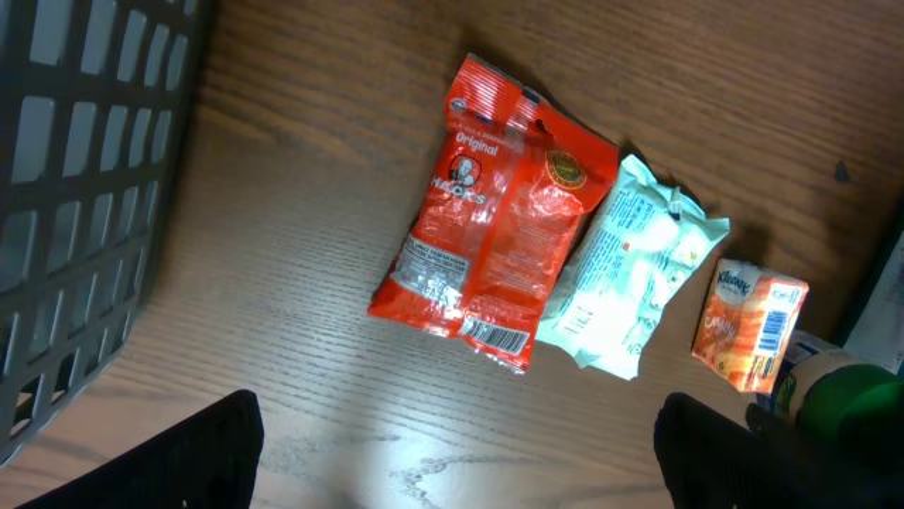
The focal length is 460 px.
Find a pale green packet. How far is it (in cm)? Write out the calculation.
Location: (647, 245)
Edge pixels: (573, 355), (679, 191)
Size in pixels = sqrt((679 - 573)^2 + (355 - 191)^2) = 195 px
True size: about 12.6 cm
Depth = focal length * true size / size in pixels = 460 * 12.6 / 195 = 29.7 cm
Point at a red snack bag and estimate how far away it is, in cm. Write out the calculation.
Location: (526, 170)
Edge pixels: (454, 336), (545, 101)
Size in pixels = sqrt((545 - 454)^2 + (336 - 101)^2) = 252 px
True size: about 15.0 cm
Depth = focal length * true size / size in pixels = 460 * 15.0 / 252 = 27.4 cm
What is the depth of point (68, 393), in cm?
21.0
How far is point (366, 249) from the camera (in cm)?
29.8
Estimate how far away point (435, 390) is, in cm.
32.4
